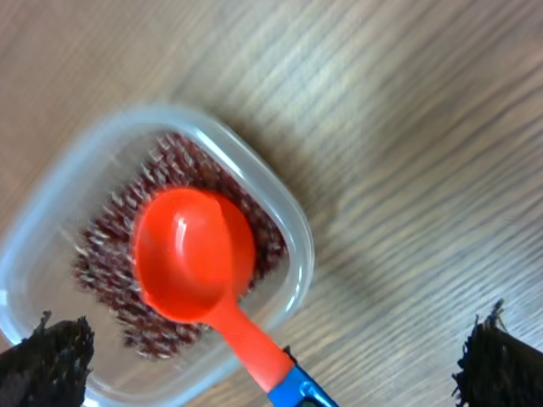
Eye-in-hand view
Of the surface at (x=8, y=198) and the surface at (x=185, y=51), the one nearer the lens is the surface at (x=185, y=51).
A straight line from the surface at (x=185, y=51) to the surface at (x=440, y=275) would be 197 mm long.
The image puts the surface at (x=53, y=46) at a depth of 234 mm.
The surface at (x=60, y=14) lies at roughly 228 mm from the camera.
